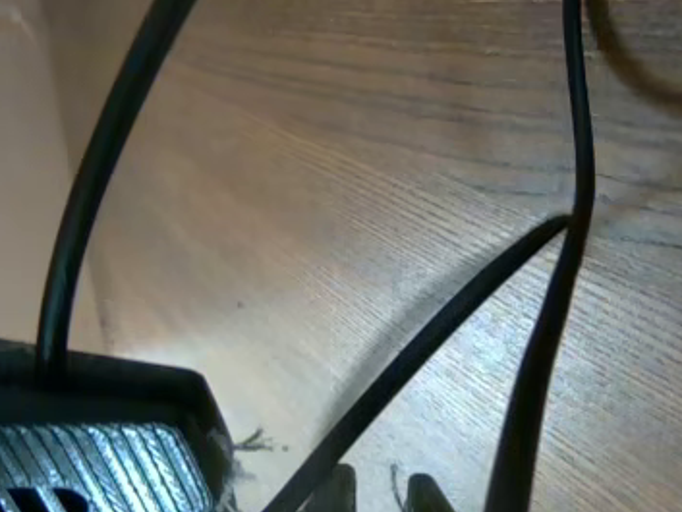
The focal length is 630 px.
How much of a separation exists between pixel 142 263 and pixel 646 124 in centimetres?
46.9

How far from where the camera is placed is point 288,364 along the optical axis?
0.305 metres

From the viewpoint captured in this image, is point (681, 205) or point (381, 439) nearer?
point (681, 205)

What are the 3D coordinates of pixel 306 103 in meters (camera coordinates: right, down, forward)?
(-0.012, -0.056, 0.234)

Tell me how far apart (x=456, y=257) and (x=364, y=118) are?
5.8 cm

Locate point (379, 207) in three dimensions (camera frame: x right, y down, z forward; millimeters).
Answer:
(13, -16, 209)

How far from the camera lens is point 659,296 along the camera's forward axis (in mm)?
126

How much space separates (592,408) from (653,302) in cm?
3.5

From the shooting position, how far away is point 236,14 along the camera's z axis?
0.270m

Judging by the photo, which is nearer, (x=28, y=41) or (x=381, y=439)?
(x=381, y=439)

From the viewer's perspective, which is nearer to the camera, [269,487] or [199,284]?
[269,487]

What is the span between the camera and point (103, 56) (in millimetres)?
480

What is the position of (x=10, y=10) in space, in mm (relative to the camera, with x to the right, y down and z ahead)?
(-311, -232, 619)

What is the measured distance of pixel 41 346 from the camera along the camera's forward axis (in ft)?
0.273

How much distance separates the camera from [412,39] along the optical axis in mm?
175

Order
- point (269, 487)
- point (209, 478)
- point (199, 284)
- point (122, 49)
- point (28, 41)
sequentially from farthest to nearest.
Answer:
point (28, 41) > point (122, 49) > point (199, 284) > point (269, 487) > point (209, 478)

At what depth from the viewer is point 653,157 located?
0.120 metres

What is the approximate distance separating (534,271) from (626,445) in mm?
46

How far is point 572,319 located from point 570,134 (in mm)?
44

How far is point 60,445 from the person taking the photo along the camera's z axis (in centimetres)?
7.8

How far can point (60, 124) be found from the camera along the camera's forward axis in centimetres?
67.6

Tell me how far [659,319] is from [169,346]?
0.444m

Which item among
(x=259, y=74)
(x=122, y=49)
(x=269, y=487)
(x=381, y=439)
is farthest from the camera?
(x=122, y=49)
